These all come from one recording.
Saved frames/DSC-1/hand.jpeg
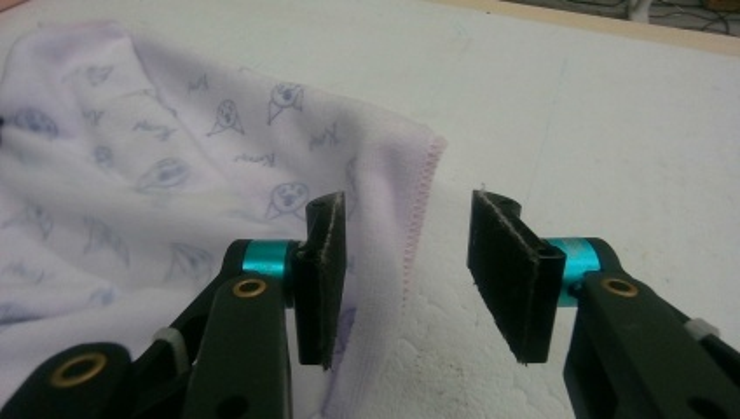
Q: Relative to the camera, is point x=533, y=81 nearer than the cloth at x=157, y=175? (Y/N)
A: N.
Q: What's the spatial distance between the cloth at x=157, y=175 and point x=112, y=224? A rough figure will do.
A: Approx. 0.04 metres.
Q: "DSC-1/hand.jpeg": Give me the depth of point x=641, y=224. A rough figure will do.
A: Approx. 0.18 metres.
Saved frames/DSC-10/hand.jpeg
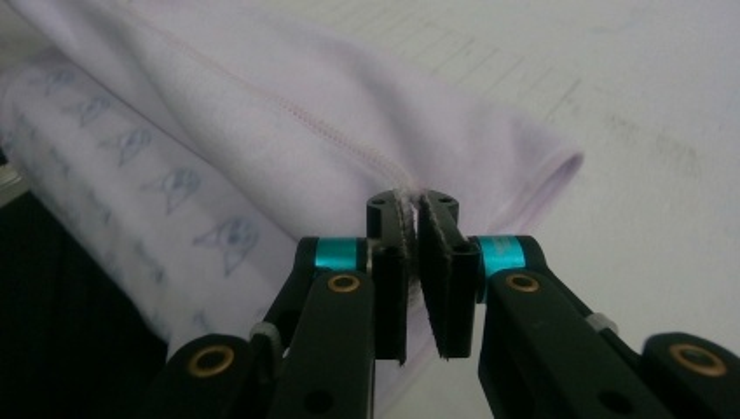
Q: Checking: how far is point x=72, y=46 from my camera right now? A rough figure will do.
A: Approx. 0.22 metres.
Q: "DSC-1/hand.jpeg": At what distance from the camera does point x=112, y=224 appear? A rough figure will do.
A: Approx. 0.19 metres.
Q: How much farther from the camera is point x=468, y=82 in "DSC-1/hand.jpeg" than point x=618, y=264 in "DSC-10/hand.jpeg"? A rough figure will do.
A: 0.10 metres.
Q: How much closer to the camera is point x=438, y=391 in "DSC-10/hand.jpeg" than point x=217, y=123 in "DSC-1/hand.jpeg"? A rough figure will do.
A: 0.10 metres.
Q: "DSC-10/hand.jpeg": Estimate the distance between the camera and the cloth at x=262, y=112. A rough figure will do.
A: Approx. 0.17 metres.
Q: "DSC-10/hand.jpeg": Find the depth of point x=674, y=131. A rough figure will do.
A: Approx. 0.21 metres.
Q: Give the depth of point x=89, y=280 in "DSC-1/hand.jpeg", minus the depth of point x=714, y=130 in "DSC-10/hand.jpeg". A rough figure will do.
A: -0.03 metres.
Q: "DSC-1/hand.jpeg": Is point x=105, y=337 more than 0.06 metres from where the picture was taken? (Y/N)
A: Y.
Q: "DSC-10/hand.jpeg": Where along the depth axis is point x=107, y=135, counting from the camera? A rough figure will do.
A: Approx. 0.21 metres.
